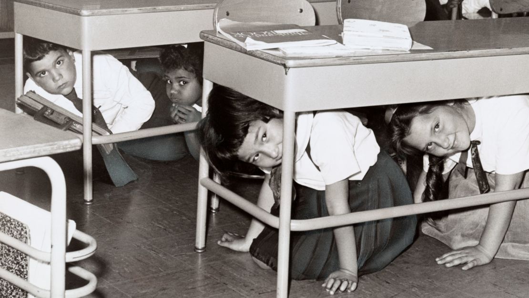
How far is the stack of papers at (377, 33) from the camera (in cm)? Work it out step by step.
Endpoints: (341, 33), (411, 36)
Physical span ≈ 19.0 cm
Apparent span = √((411 - 341)² + (36 - 33)²) = 70 px
Focal length ≈ 1420 px
Distance from the camera = focal length × physical span / apparent span = 1420 × 19.0 / 70 = 385.4 cm
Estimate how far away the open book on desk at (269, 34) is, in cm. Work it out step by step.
Endpoints: (217, 31), (337, 42)
Physical span ≈ 33.2 cm
Apparent span = √((337 - 217)² + (42 - 31)²) = 121 px
Distance from the camera = focal length × physical span / apparent span = 1420 × 33.2 / 121 = 389.6 cm
